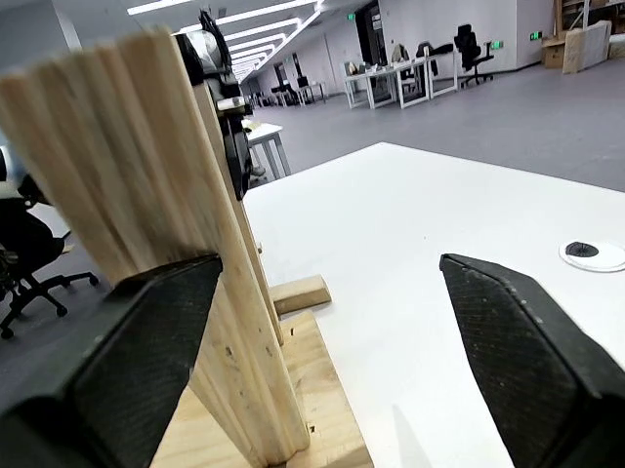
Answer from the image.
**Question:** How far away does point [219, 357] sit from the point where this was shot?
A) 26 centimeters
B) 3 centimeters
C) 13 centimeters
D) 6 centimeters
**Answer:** C

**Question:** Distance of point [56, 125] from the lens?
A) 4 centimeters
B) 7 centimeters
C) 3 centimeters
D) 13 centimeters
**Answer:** B

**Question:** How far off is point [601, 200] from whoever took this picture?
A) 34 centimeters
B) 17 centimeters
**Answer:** A

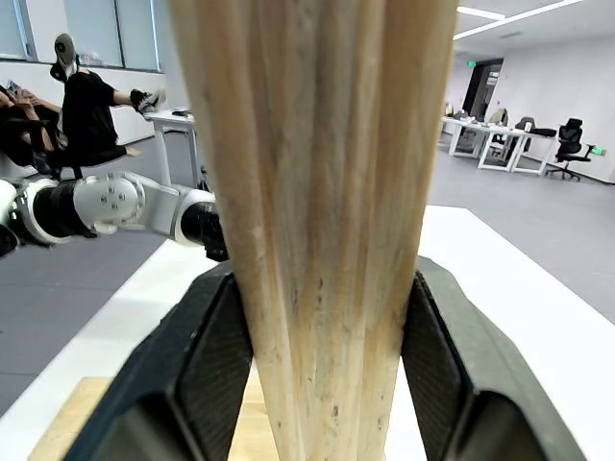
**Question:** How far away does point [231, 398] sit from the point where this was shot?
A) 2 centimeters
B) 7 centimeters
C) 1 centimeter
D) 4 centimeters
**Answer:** B

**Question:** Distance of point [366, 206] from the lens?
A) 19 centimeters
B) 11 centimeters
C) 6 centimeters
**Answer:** C

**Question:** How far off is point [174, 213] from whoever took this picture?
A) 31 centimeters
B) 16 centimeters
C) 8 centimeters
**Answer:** A

